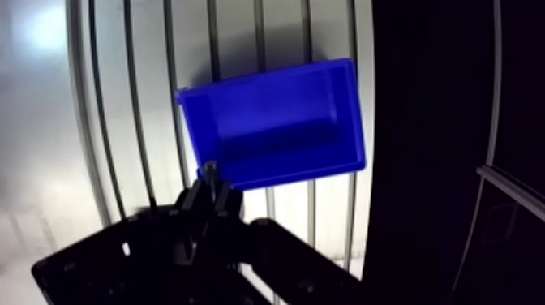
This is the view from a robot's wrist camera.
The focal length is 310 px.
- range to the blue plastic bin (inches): 13.4
